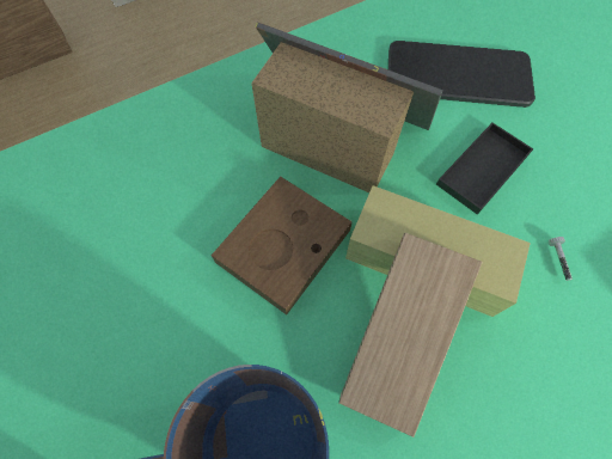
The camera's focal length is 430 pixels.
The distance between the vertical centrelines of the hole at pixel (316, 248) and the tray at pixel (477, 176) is 6.9 in.
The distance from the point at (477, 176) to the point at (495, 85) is 4.1 in.
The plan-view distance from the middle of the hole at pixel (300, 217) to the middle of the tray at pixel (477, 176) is 6.9 in.
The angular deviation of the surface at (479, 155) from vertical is 90°.
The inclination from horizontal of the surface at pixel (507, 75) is 0°.
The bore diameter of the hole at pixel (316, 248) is 0.3 in.
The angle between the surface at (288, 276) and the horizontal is 0°.
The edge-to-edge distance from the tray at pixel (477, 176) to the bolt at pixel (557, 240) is 2.2 in.
